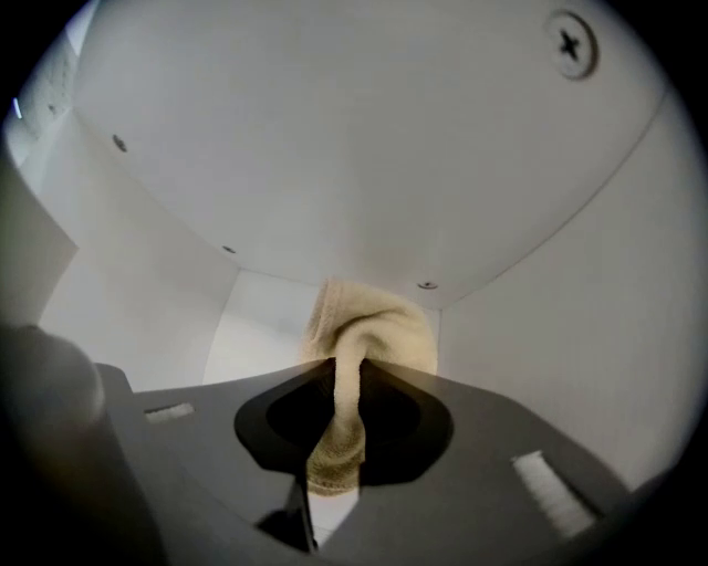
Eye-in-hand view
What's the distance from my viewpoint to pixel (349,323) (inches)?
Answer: 4.0 inches
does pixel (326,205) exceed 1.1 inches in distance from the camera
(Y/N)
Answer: Y
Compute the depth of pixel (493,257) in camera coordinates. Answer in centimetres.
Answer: 6.6 centimetres
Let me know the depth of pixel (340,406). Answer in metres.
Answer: 0.089 metres
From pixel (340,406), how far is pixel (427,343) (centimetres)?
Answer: 6.9 centimetres
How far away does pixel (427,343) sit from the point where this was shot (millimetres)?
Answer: 102 millimetres
